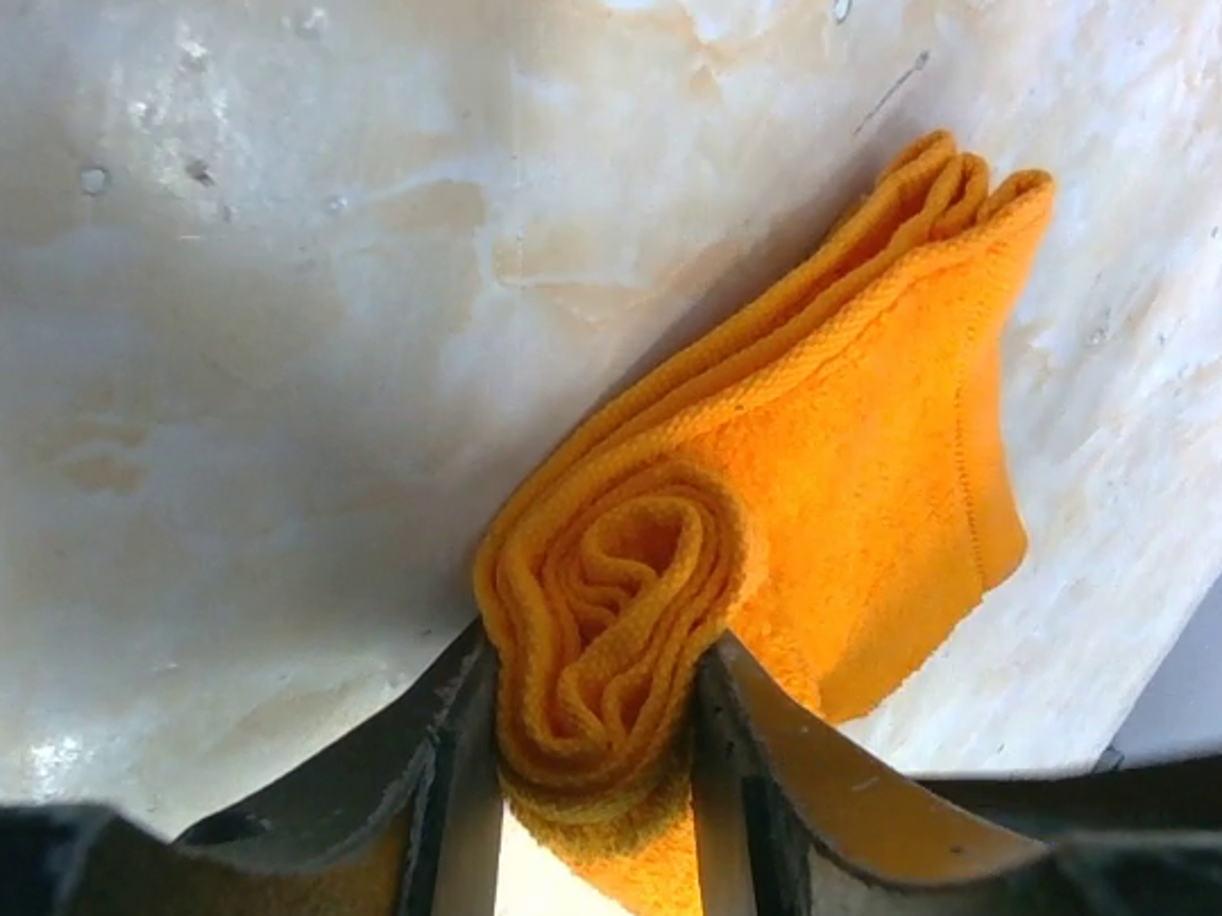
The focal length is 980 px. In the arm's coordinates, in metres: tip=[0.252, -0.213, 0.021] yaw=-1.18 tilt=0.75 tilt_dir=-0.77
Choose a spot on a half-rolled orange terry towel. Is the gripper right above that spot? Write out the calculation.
Half-rolled orange terry towel: at (776, 504)
Spot straight below the gripper: (540, 598)
Error right in the picture ≈ 0.037 m
Error up in the picture ≈ 0.011 m
Picture right, in the arm's axes = (cos(yaw), sin(yaw)) = (cos(-1.18), sin(-1.18)) = (0.381, -0.925)
Picture up, in the arm's axes = (-sin(yaw), cos(yaw)) = (0.925, 0.381)
Move = error right × picture right + error up × picture up = 0.037 × (0.381, -0.925) + 0.011 × (0.925, 0.381) = (0.024, -0.030) m
Target = tip + move = (0.252, -0.213) + (0.024, -0.030) = (0.276, -0.243) m
Distance to move = √(0.024² + (-0.030)²) = 0.038 m
Lined up (within 0.02 m)? 0.038 ≥ 0.02, so no
